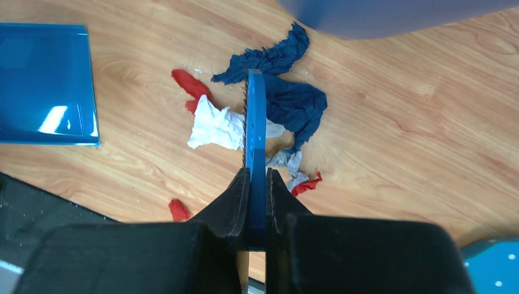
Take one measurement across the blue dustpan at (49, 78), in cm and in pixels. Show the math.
Real size ≈ 13.3 cm
Edge pixels: (49, 24), (49, 144)
Size in pixels = 144 - 24 = 120 px
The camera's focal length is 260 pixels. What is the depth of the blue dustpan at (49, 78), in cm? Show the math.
Distance from the camera = focal length × real size / size in pixels = 260 × 13.3 / 120 = 28.8 cm
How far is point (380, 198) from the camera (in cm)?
30.4
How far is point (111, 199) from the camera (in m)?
0.321
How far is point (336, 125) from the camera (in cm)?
28.8
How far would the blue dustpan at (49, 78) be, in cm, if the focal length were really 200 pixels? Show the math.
Distance from the camera = focal length × real size / size in pixels = 200 × 13.3 / 120 = 22.2 cm
